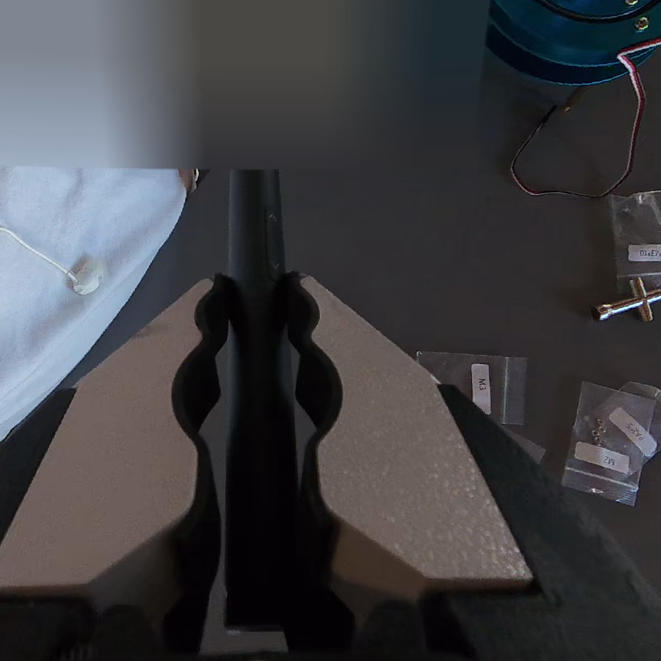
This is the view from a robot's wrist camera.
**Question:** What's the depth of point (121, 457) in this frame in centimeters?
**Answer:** 7.8 cm.

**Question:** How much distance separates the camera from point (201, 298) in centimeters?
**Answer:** 11.8 cm.

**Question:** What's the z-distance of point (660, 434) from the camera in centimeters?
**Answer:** 33.5 cm.

